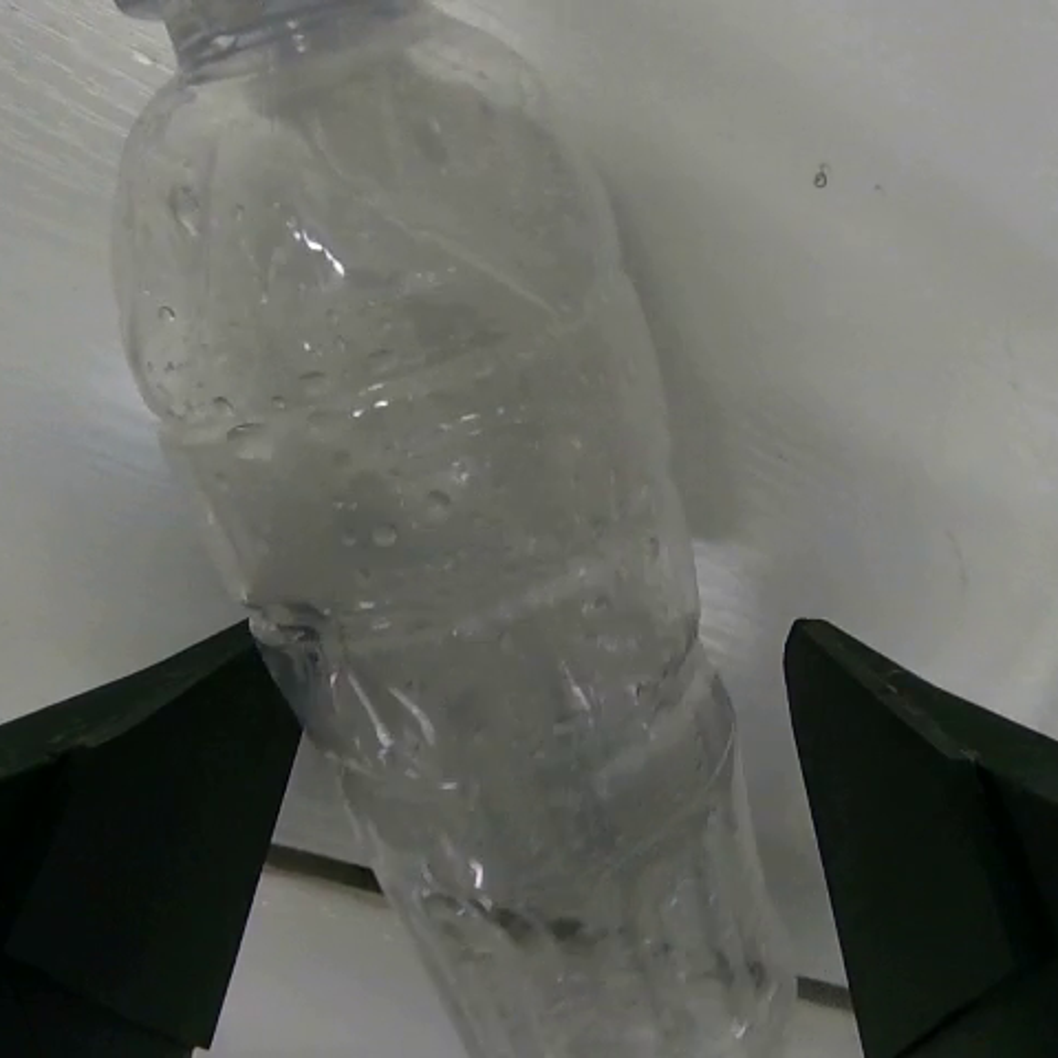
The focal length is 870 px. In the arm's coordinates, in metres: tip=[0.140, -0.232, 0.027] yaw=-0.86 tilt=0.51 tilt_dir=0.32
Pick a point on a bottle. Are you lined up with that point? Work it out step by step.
Bottle: at (386, 331)
Spot straight below the gripper: (544, 633)
Error right in the picture ≈ -0.023 m
Error up in the picture ≈ 0.055 m
Picture right, in the arm's axes = (cos(yaw), sin(yaw)) = (cos(-0.86), sin(-0.86)) = (0.652, -0.758)
Picture up, in the arm's axes = (-sin(yaw), cos(yaw)) = (0.758, 0.652)
Move = error right · picture right + error up · picture up = -0.023 · (0.652, -0.758) + 0.055 · (0.758, 0.652) = (0.027, 0.053) m
Goal = tip + move = (0.140, -0.232) + (0.027, 0.053) = (0.167, -0.179) m
Distance to move = √(0.027² + 0.053²) = 0.059 m
Lined up (within 0.02 m)? 0.059 ≥ 0.02, so no
